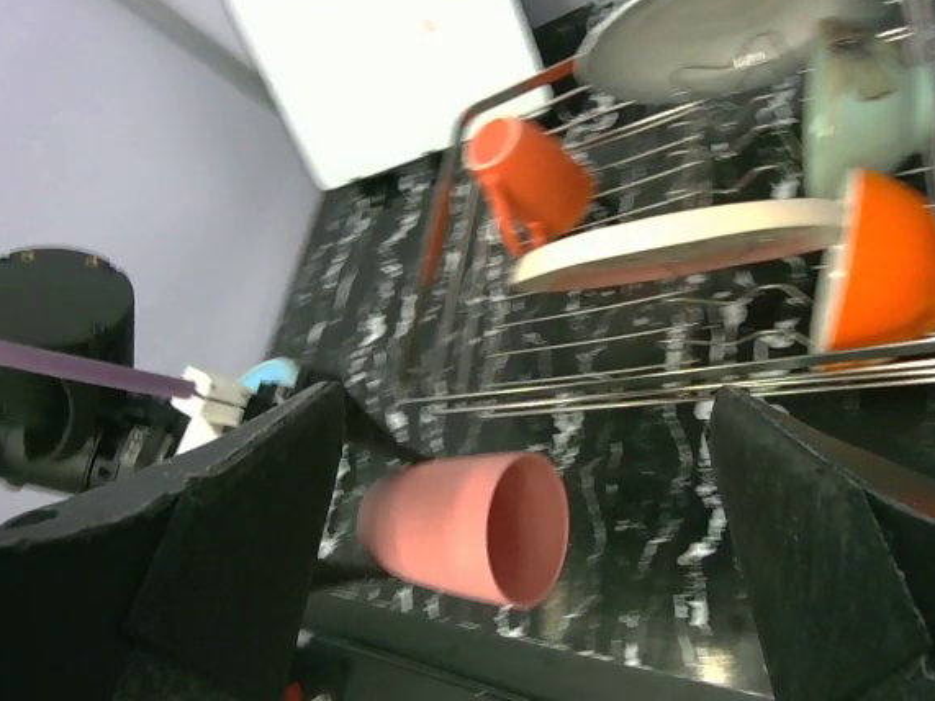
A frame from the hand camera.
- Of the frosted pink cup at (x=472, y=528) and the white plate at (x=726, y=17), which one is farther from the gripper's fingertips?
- The white plate.
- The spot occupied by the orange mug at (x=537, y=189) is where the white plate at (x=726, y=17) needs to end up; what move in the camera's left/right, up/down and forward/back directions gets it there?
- Left 116 mm; down 79 mm; forward 153 mm.
